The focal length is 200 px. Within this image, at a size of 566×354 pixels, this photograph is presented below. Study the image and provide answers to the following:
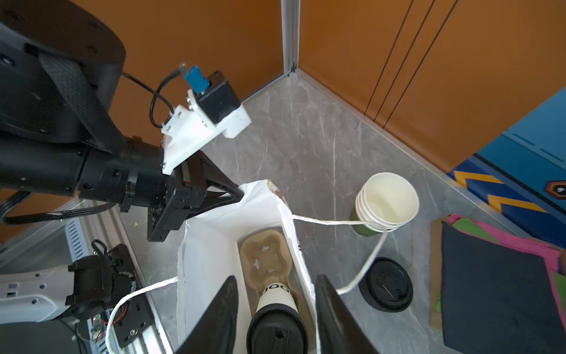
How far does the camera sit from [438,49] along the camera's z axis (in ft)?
1.329

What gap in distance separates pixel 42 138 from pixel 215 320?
15.2cm

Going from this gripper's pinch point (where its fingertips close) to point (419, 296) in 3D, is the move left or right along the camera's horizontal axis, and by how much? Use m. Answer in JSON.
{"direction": "right", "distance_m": 0.295}

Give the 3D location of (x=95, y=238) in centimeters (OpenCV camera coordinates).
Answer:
(-46.7, 16.5, 51.4)

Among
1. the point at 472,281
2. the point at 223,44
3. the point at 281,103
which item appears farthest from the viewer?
the point at 281,103

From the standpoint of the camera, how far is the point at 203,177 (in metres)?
0.198

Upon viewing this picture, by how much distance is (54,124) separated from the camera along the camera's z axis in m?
0.119

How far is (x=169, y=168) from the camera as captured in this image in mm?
181

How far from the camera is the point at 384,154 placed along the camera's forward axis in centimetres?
56.0

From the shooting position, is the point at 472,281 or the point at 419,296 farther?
the point at 419,296

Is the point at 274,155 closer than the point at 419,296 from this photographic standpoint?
No

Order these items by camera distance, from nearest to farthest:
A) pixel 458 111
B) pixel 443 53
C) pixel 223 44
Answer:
1. pixel 443 53
2. pixel 458 111
3. pixel 223 44

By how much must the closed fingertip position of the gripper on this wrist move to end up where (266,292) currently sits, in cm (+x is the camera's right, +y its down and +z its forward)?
(-1.6, 15.6, 26.6)

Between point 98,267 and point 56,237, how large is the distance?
0.997ft

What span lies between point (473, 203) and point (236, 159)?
618 millimetres

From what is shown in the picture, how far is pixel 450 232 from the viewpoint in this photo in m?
0.394

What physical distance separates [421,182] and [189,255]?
1.841 ft

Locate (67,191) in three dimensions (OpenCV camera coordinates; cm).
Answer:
(-15.7, 1.4, 14.9)

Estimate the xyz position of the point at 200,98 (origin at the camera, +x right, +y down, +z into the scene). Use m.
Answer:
(-0.060, -0.054, 0.158)

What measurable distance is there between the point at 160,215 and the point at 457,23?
0.555 m

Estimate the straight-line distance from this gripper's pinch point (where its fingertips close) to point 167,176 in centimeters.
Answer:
14.2

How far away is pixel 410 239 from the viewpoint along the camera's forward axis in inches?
17.92

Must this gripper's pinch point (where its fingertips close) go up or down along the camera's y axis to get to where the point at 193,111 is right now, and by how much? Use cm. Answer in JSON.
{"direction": "up", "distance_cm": 9.7}

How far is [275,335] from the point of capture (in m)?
0.271

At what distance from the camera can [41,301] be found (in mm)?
287

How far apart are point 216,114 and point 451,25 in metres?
0.478
